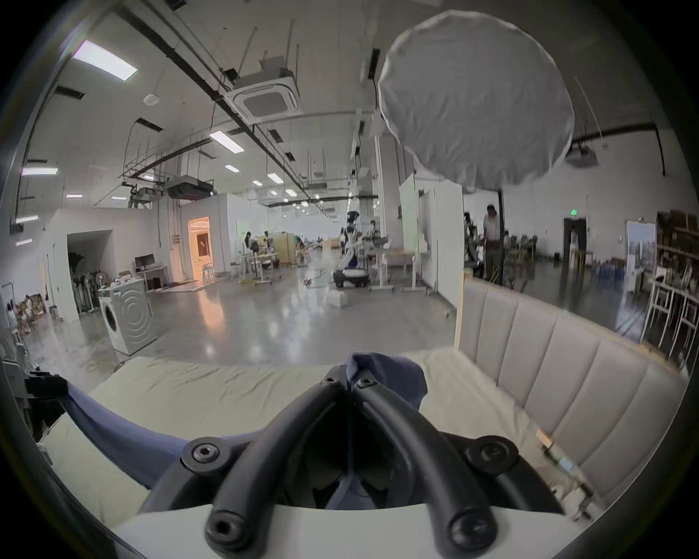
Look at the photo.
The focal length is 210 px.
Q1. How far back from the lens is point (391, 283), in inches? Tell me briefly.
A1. Point (391, 283) has a depth from the camera of 167.5 inches.

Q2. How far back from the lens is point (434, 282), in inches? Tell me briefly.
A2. Point (434, 282) has a depth from the camera of 131.5 inches.

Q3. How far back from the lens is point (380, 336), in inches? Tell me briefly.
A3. Point (380, 336) has a depth from the camera of 82.9 inches.

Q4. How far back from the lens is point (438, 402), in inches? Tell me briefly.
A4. Point (438, 402) has a depth from the camera of 23.0 inches.

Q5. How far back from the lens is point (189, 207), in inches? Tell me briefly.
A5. Point (189, 207) has a depth from the camera of 220.0 inches.

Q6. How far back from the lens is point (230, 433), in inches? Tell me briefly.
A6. Point (230, 433) has a depth from the camera of 18.5 inches.

